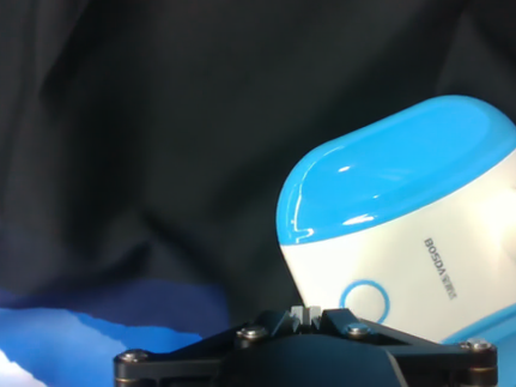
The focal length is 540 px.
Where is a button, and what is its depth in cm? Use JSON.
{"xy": [364, 298], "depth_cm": 28.7}
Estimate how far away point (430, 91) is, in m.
0.328
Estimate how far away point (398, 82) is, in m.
0.324
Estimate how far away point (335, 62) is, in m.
0.319
